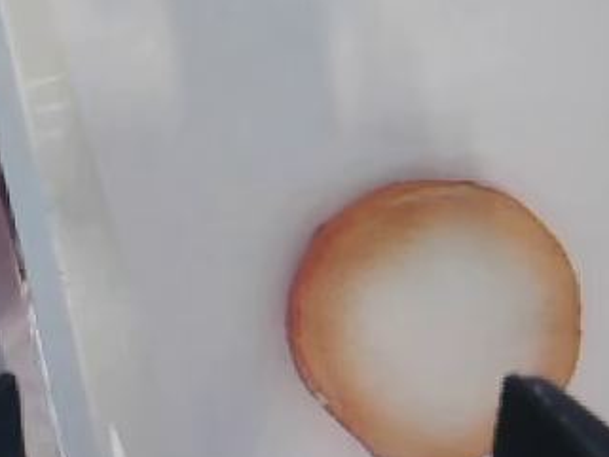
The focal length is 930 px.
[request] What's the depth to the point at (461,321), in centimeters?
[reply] About 30.6 centimeters.
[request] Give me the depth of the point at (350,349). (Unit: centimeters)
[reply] 29.7 centimeters, roughly.
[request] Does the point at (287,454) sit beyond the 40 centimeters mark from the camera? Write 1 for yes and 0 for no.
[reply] 0
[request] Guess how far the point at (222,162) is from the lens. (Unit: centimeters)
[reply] It's roughly 28.8 centimeters from the lens.
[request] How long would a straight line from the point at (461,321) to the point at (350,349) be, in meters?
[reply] Straight line: 0.039 meters.
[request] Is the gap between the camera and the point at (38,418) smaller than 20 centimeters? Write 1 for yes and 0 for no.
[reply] 0
